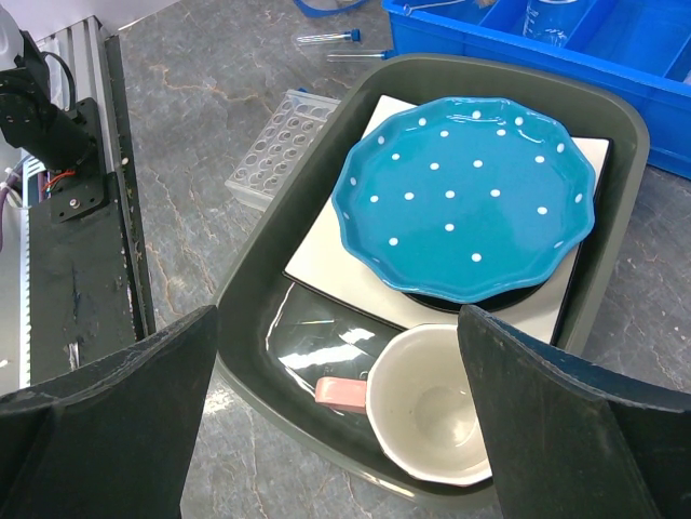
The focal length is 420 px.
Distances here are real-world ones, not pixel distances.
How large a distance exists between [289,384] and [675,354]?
29.4 centimetres

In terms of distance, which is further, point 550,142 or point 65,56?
point 65,56

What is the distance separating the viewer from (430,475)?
8.17 inches

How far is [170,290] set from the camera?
1.400 feet

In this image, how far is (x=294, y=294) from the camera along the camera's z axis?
1.274ft

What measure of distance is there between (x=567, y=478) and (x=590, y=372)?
21 millimetres

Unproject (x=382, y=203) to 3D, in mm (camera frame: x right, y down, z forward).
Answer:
(33, -47, 354)

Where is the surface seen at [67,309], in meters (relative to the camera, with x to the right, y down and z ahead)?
(-0.290, 0.052, 0.440)

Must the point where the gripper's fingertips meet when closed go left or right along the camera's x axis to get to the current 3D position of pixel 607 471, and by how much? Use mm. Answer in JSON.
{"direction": "right", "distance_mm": 45}

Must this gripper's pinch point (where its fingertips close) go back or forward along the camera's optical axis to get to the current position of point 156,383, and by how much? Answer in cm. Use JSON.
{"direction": "back", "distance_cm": 4.9}

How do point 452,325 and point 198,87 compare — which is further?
point 198,87

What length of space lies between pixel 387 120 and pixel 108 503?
0.356 meters

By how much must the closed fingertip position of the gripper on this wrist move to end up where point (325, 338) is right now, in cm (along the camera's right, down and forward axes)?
(-1.4, 4.7, 21.6)

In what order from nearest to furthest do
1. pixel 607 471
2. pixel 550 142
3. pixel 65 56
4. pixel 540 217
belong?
pixel 607 471, pixel 540 217, pixel 550 142, pixel 65 56

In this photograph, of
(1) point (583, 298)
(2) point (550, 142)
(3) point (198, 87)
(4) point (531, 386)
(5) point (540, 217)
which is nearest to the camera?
(4) point (531, 386)

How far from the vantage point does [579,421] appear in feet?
0.247

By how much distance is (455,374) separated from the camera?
299mm

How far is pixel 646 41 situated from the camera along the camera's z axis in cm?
42.3

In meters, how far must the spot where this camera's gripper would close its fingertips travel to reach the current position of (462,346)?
0.044

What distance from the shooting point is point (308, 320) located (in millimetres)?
376

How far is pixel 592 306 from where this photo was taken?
274 mm

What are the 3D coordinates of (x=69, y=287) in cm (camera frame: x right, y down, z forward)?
(-29.6, 2.9, 45.2)

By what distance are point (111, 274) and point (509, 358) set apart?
45.0 centimetres

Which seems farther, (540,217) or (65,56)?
(65,56)

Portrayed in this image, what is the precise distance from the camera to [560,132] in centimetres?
33.0

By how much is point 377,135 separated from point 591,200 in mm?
179

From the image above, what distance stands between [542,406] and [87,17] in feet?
2.862
